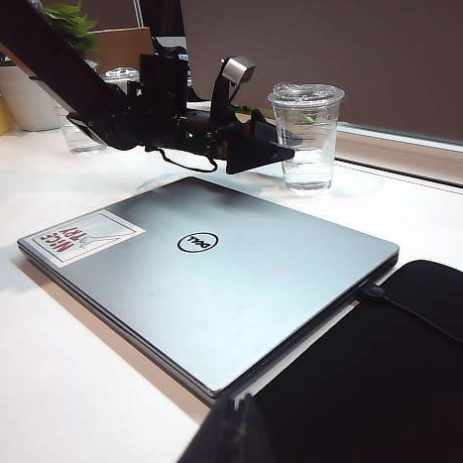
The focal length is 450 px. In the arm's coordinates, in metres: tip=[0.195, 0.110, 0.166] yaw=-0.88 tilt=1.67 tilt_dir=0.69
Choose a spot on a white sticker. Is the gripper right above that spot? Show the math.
White sticker: pixel (81, 239)
Where the gripper would land: below the picture
Gap right in the picture ≈ -0.204 m
Gap up in the picture ≈ 0.340 m
Picture right, in the arm's axes = (cos(yaw), sin(yaw)) = (cos(-0.88), sin(-0.88)) = (0.637, -0.771)
Picture up, in the arm's axes = (-sin(yaw), cos(yaw)) = (0.771, 0.637)
Move = gap right * picture right + gap up * picture up = -0.204 * (0.637, -0.771) + 0.340 * (0.771, 0.637) = (0.132, 0.374) m
Target = tip + move = (0.195, 0.110) + (0.132, 0.374) = (0.327, 0.484) m
Distance to move = sqrt(0.132^2 + 0.374^2) = 0.397 m
Lined up (within 0.02 m)? 0.397 >= 0.02, so no
